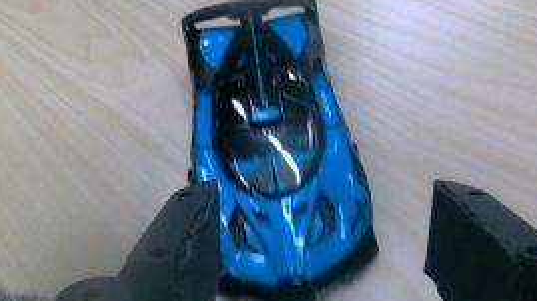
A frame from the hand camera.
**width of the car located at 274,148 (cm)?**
roughly 6.5 cm

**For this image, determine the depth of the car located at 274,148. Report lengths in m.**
roughly 0.169 m

